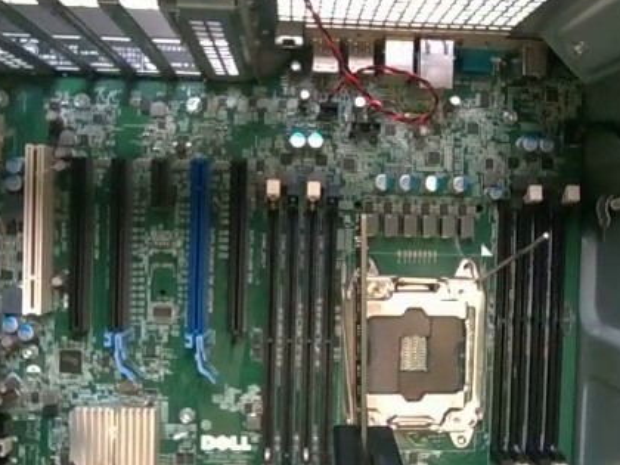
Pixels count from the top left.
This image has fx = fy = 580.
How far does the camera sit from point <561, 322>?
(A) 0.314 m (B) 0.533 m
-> A
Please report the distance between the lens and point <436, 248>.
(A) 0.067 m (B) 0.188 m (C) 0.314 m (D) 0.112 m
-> C
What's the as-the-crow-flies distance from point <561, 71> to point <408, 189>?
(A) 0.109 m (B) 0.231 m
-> A
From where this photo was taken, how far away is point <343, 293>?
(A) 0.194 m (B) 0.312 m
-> B
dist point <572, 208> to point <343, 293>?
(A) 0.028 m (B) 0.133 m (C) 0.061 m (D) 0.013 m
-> B
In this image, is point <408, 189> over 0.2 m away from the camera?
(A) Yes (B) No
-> A
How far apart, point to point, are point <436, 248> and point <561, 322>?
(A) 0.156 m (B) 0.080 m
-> B
